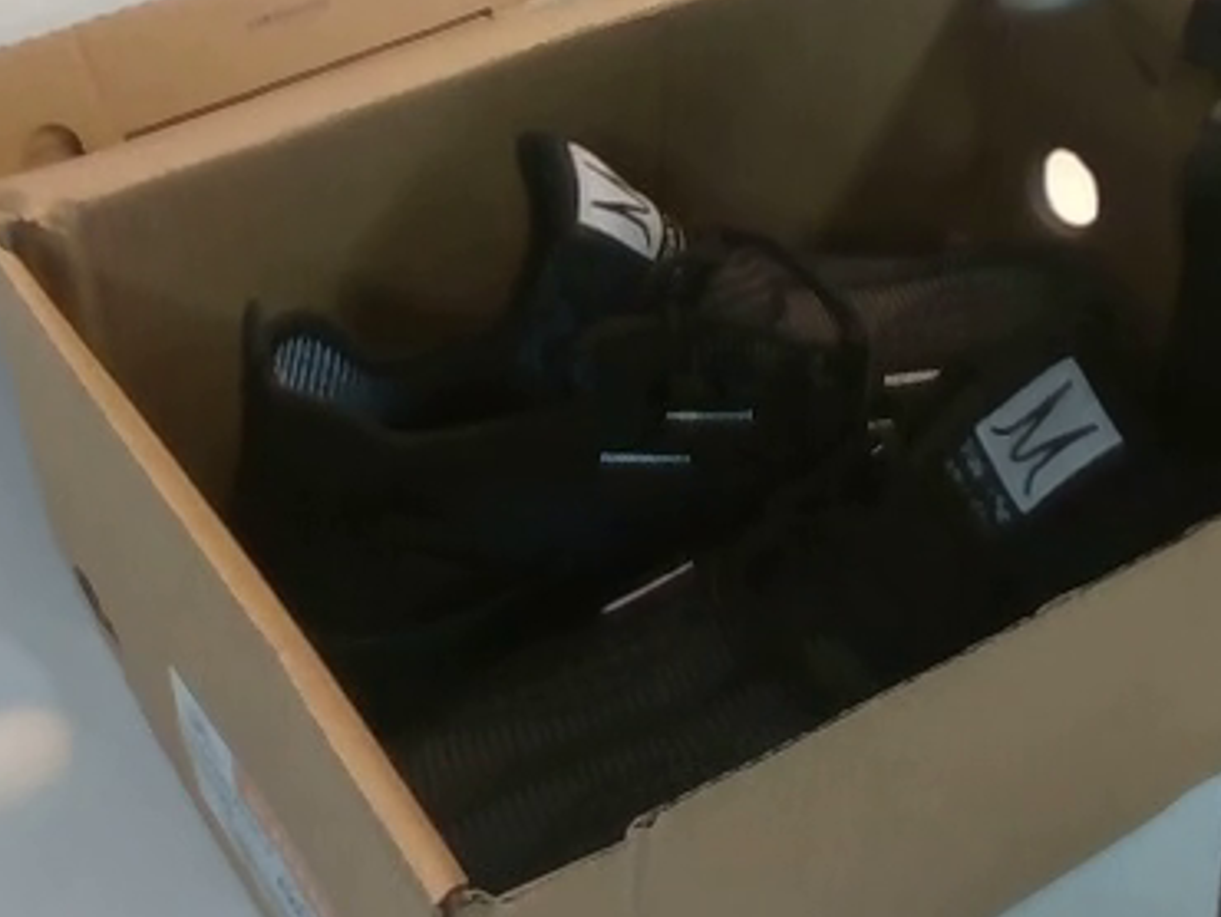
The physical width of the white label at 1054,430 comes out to 3.1 centimetres.
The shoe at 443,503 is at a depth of 46.3 centimetres.
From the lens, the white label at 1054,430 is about 48.2 centimetres away.
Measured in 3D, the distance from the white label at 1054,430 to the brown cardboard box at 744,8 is 14.6 centimetres.
